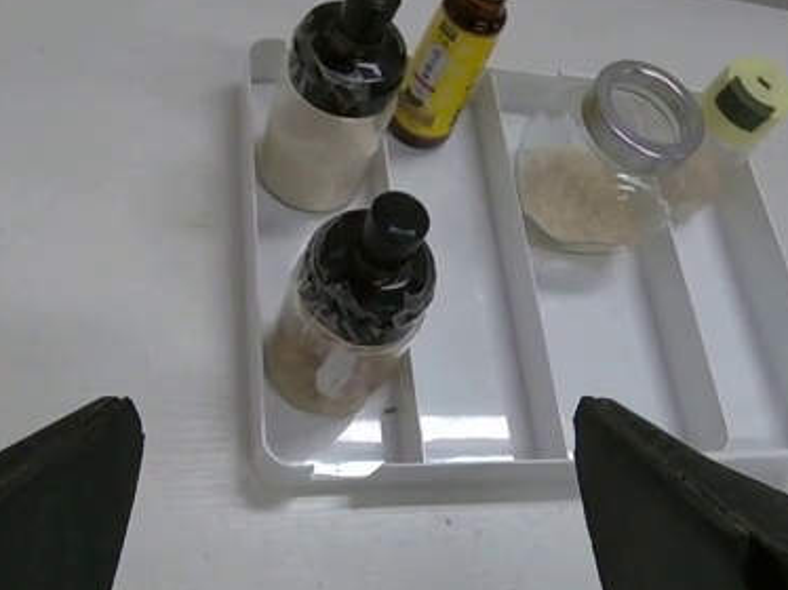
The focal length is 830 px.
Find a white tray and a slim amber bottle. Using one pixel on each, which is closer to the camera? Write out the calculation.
White tray: pixel (687, 331), depth ~ 50.2 cm
Slim amber bottle: pixel (458, 43), depth ~ 45.4 cm
Comparison: 45.4 < 50.2
Closer to the camera: slim amber bottle
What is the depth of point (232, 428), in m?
0.417
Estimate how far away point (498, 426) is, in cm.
45.9
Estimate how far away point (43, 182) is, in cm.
44.4
